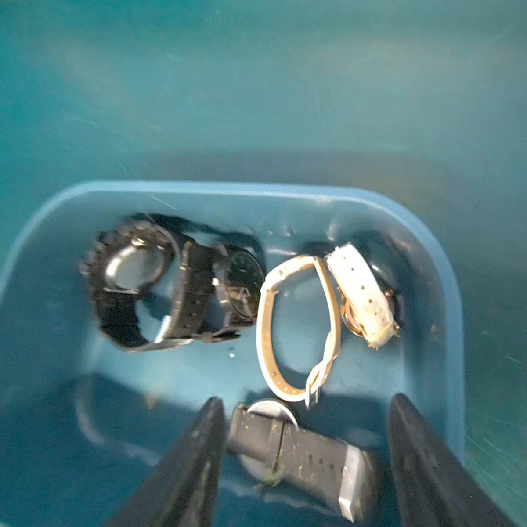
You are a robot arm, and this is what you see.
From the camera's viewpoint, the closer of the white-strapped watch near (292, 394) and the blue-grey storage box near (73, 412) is the white-strapped watch.
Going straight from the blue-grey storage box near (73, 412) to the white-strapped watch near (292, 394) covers 15 cm.
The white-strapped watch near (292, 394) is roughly 5 cm across.
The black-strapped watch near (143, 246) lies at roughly 18 cm from the camera.
